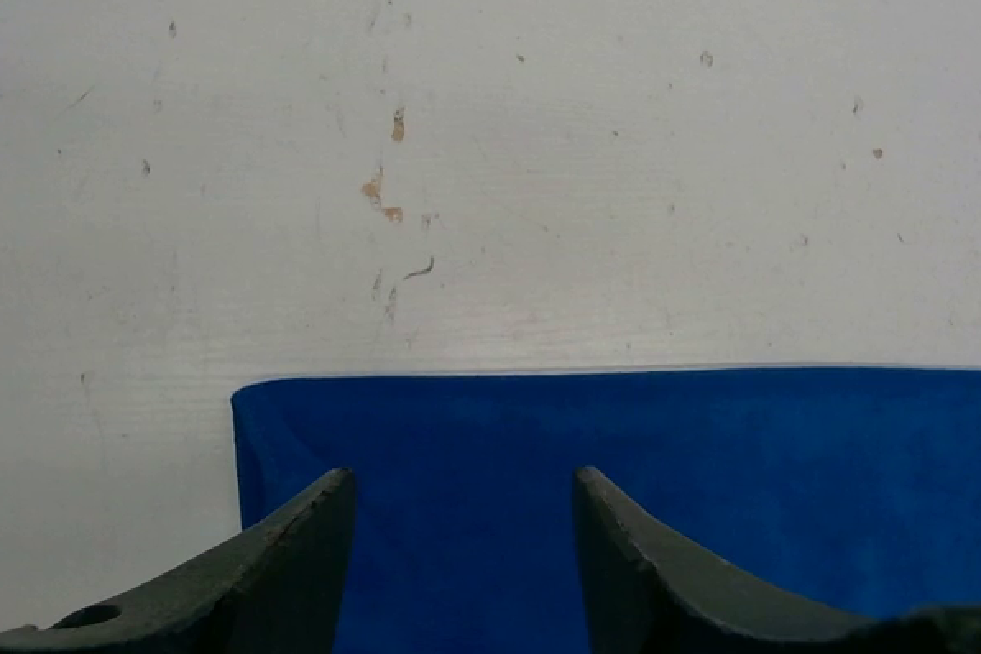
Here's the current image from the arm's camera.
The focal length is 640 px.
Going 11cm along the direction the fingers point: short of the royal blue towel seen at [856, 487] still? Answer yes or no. no
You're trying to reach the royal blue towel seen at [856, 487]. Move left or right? right
